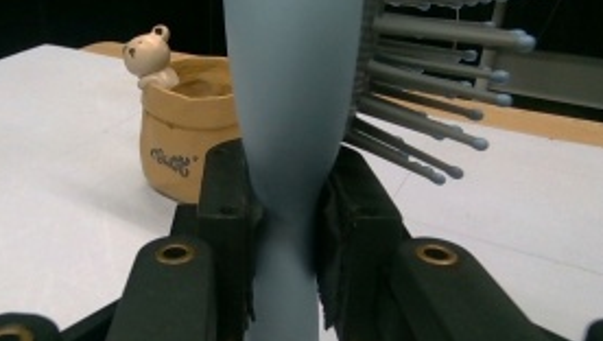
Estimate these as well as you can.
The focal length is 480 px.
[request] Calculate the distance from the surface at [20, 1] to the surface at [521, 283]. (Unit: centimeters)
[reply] Roughly 138.9 centimetres
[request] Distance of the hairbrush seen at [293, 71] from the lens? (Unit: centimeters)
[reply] Roughly 7.4 centimetres
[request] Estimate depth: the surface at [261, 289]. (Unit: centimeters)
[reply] Roughly 9.4 centimetres
